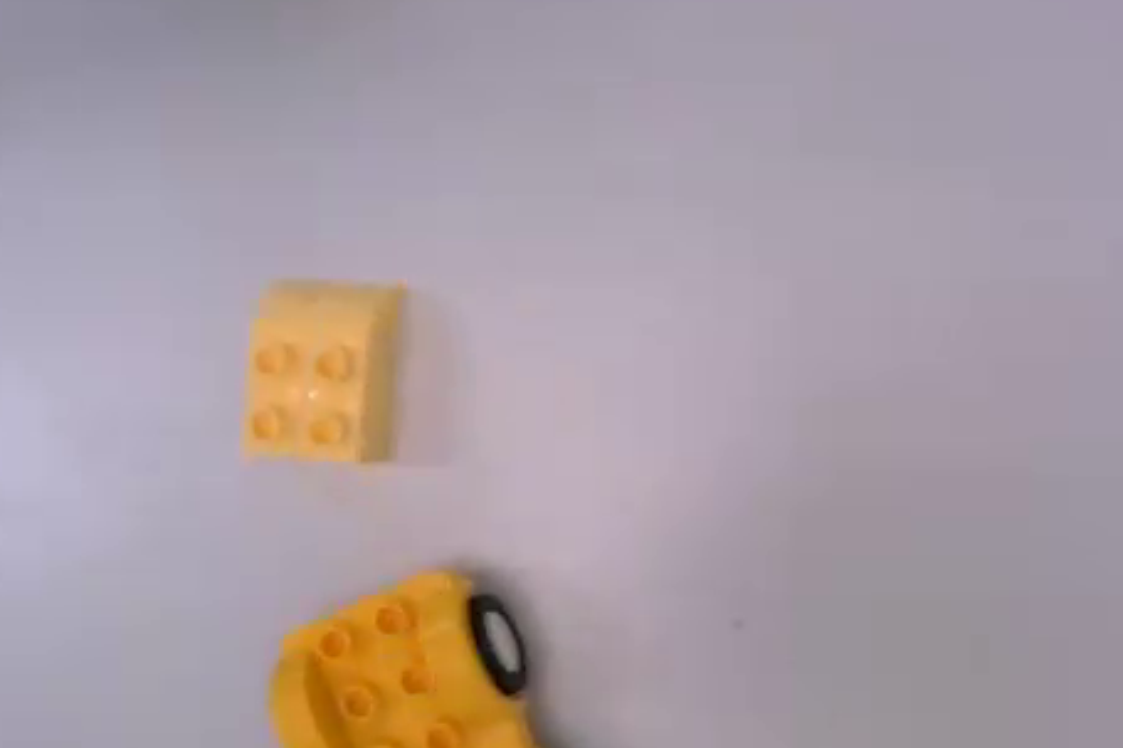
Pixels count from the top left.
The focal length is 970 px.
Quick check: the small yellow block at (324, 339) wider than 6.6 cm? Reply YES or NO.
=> NO
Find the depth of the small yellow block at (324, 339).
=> I'd estimate 24.1 cm.
